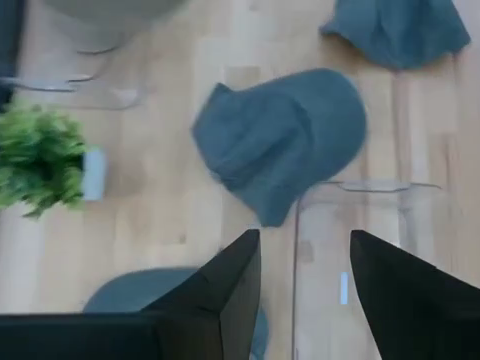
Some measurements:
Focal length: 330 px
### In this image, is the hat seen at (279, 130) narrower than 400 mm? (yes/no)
Yes.

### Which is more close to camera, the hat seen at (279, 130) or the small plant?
small plant

